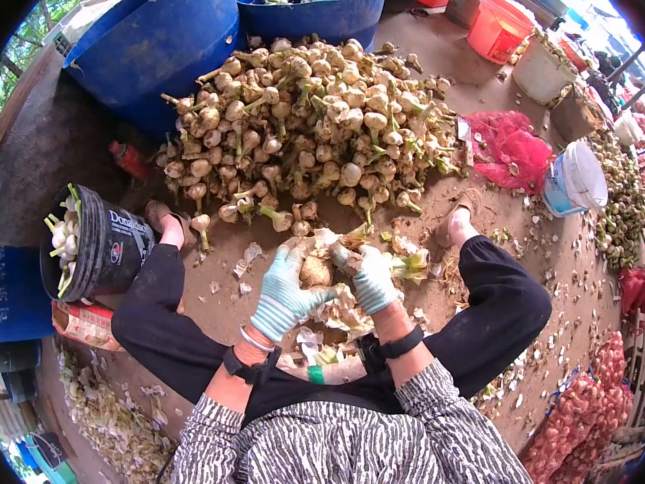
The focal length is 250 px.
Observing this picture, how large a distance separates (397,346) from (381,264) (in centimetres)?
12.4

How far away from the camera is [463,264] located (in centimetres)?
48.3

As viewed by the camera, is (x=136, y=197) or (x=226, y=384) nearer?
(x=226, y=384)

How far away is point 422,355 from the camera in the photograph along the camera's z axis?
0.309 m

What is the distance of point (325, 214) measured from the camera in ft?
2.349

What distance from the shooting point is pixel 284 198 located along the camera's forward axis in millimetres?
699

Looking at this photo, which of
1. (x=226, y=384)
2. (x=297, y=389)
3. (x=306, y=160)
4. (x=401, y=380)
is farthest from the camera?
(x=306, y=160)

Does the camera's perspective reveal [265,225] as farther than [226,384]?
Yes

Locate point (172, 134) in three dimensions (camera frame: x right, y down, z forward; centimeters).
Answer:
(-48.2, -35.2, 64.2)

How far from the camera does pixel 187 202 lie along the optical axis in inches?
27.81

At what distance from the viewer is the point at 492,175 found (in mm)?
687

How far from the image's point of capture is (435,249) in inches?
26.89

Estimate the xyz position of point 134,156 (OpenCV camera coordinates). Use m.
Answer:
(-0.637, -0.299, 0.626)

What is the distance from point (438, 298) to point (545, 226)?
0.580 metres

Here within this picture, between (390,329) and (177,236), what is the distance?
0.586 metres

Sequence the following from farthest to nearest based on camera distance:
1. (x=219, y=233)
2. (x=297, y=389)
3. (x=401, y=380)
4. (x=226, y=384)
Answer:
(x=219, y=233), (x=297, y=389), (x=401, y=380), (x=226, y=384)

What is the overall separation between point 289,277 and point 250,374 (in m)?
0.144

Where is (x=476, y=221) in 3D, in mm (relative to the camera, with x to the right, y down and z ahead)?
(484, -70, 670)

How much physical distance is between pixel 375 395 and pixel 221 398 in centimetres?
24.4

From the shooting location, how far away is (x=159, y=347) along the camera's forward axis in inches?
12.52

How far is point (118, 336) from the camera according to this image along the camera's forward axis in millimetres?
298

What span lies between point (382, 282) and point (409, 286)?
378 mm

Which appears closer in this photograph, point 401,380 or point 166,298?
point 401,380
